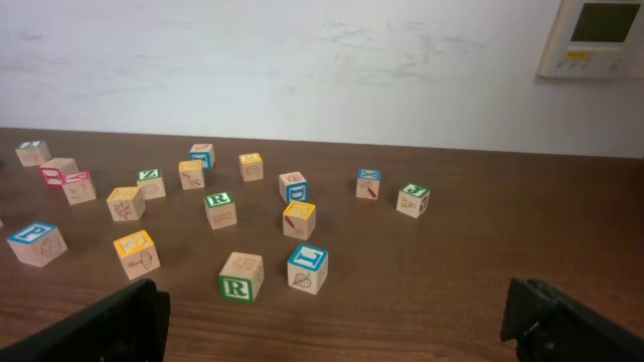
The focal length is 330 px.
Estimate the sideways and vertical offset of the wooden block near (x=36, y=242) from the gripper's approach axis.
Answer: left: 28.2 centimeters / down: 11.9 centimeters
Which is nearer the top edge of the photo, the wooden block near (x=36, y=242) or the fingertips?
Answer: the wooden block near (x=36, y=242)
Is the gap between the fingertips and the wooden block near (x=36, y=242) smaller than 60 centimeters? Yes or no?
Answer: yes
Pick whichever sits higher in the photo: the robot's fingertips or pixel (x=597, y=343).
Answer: the robot's fingertips
